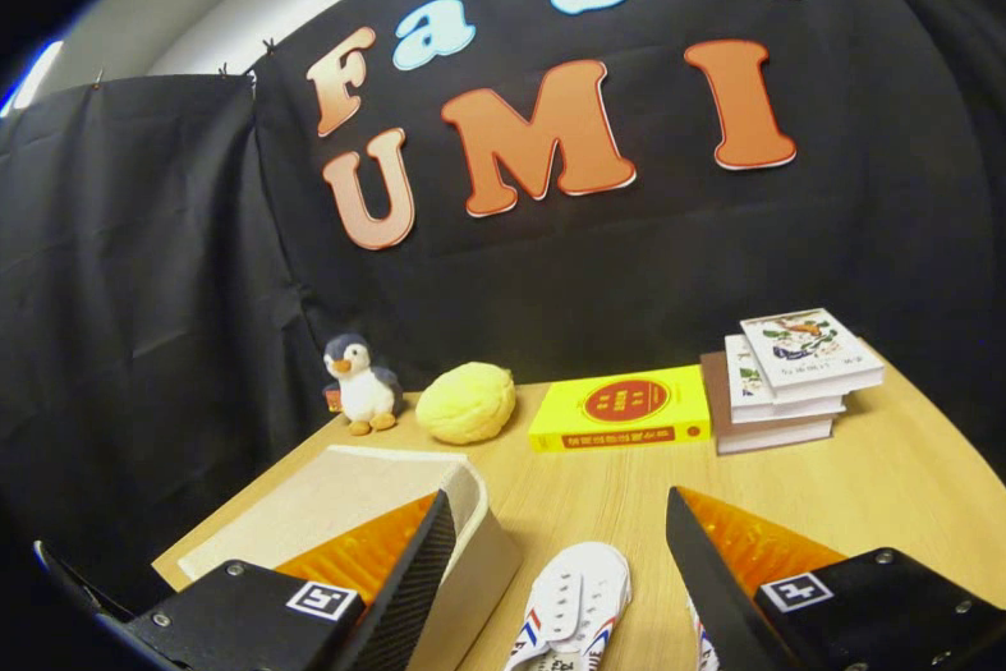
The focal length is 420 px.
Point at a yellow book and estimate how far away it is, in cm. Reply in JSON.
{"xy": [623, 408], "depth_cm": 59.0}
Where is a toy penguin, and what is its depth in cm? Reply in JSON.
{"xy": [361, 384], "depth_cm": 74.7}
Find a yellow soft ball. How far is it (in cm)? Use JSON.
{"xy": [467, 403], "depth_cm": 62.2}
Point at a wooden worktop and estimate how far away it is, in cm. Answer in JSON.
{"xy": [874, 476], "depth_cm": 33.6}
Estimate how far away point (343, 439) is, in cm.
75.3
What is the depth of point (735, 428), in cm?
47.6
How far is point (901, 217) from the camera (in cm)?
59.2
